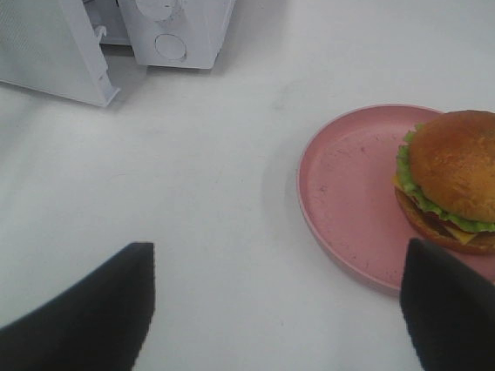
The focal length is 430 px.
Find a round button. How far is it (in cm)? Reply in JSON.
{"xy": [169, 45], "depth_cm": 49.9}
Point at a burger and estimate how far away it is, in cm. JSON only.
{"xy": [471, 178], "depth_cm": 31.7}
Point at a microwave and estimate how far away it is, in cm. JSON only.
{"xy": [169, 12], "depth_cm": 44.7}
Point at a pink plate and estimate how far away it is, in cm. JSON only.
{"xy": [353, 214], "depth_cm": 39.4}
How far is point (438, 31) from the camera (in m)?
0.595
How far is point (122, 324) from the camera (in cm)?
9.6
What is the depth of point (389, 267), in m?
0.361
